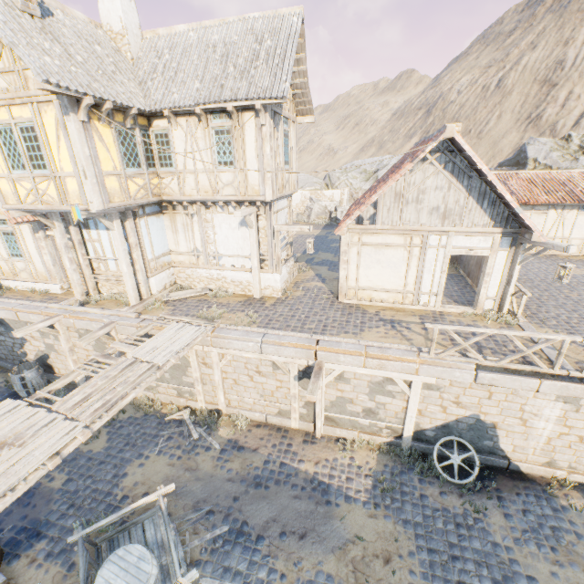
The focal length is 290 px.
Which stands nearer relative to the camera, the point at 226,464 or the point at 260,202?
the point at 226,464

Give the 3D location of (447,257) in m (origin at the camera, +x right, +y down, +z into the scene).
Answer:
(5.42, -1.19, 10.17)

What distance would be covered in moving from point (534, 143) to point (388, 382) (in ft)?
98.8

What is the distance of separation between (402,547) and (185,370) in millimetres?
8131

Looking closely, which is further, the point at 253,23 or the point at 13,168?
the point at 253,23

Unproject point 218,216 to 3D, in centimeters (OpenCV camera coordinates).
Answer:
(-301, -309, 1198)

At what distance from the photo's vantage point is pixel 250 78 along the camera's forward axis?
30.9ft

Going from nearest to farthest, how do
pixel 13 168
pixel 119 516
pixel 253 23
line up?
pixel 119 516, pixel 13 168, pixel 253 23

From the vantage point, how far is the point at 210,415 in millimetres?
10789

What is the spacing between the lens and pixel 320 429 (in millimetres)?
9672

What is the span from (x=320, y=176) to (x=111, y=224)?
70903 mm

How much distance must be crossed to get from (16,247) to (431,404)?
17.9m

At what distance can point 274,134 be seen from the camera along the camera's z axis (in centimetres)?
1020

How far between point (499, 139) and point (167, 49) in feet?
169

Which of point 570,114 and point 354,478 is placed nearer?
point 354,478

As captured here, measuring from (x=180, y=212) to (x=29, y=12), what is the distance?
653cm

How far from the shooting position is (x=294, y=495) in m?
8.10

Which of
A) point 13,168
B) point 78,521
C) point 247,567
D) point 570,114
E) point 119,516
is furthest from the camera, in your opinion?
point 570,114

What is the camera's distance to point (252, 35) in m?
10.0

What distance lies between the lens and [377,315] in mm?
10773

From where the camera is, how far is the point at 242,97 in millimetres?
9133

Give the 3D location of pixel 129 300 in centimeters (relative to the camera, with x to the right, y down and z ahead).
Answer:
(-693, 37, 1243)

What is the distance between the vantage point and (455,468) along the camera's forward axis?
27.6ft
